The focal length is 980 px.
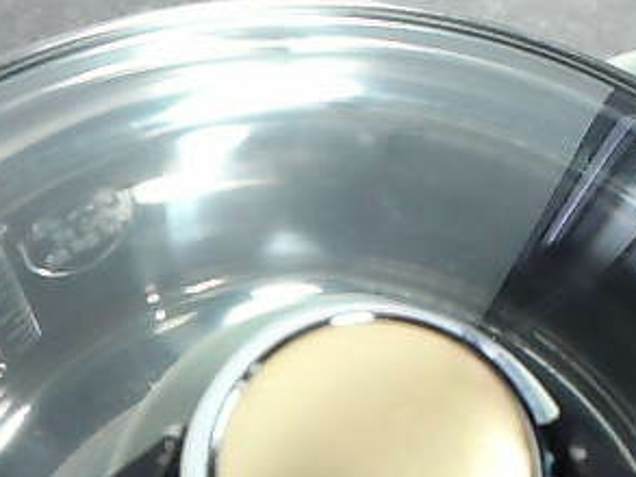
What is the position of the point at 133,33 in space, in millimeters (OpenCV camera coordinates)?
(-37, -41, 201)

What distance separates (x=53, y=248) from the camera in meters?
0.20

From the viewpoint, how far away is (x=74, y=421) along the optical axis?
0.21 meters

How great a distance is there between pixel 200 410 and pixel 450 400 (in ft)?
0.09

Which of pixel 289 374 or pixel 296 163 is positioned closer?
pixel 289 374

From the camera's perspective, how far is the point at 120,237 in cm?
21.0

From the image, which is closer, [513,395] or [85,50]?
[513,395]

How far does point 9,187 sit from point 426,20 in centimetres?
9.1

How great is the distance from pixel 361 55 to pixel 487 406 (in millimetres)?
115

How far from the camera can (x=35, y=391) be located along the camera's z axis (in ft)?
0.68

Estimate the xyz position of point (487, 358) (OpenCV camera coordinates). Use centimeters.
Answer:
(2.0, 1.4, 11.3)

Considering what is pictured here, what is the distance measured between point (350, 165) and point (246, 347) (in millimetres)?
104

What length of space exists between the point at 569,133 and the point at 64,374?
118 mm

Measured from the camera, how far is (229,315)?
0.712ft

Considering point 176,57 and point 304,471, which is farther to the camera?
point 176,57

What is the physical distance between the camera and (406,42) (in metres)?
0.21

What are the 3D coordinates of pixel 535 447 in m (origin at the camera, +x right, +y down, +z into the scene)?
(0.024, 0.024, 0.110)

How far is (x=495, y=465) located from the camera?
10.5 cm

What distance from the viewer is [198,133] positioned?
208mm

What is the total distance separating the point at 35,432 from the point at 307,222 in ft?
0.23

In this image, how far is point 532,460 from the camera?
0.11 m
